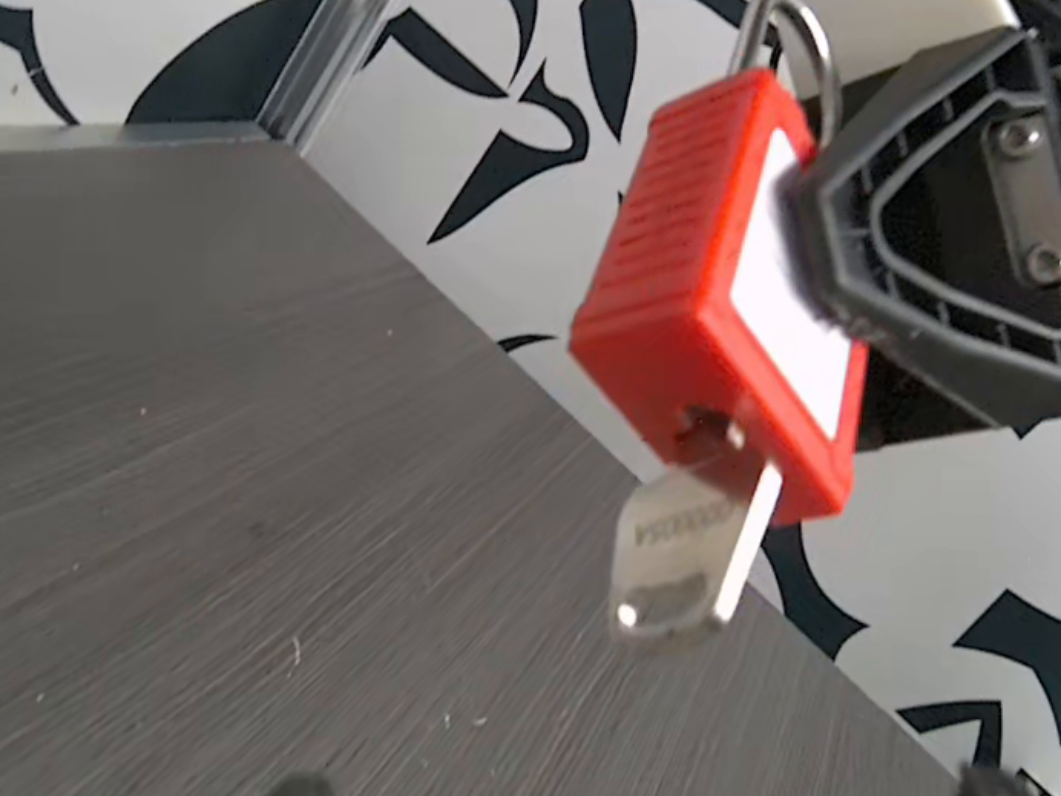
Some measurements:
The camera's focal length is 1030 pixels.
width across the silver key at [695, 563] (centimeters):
1.7
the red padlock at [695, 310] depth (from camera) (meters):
0.110
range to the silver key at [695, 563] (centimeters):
11.4
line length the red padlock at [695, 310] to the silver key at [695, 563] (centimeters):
2.7
